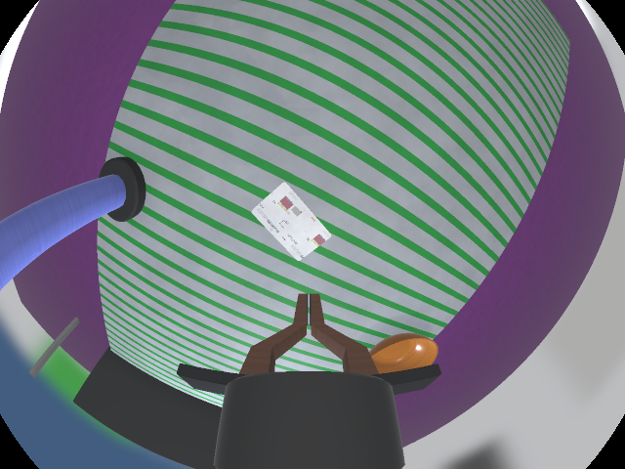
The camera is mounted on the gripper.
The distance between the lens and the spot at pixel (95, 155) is 0.916 metres.
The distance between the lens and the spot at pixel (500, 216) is 0.266 metres.
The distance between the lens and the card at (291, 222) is 0.261 metres.
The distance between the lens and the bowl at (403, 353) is 0.357 metres.
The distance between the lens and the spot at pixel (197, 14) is 0.155 metres.
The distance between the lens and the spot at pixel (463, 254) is 0.288 metres.
